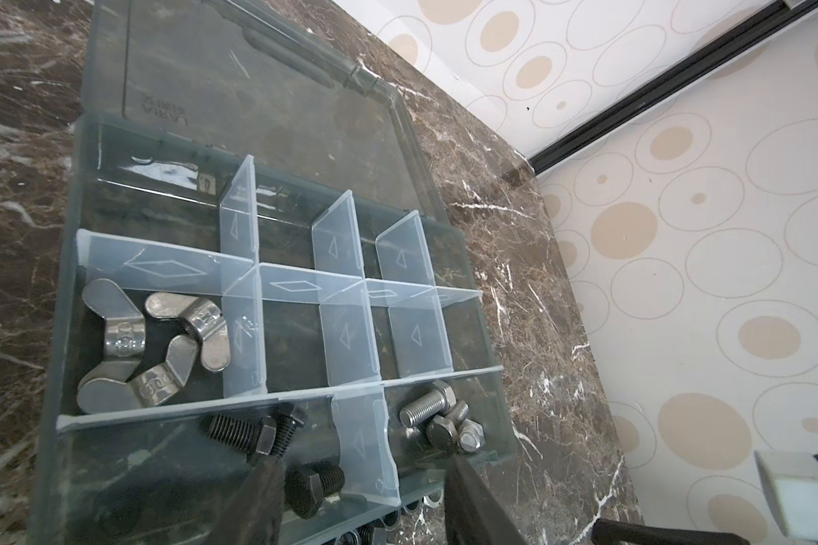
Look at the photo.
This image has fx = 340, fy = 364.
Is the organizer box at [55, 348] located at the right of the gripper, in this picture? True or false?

False.

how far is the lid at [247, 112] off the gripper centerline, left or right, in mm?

left by 91

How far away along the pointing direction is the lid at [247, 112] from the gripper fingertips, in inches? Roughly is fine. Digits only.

10

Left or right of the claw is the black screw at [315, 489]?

left

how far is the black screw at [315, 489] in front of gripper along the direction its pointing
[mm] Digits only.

61

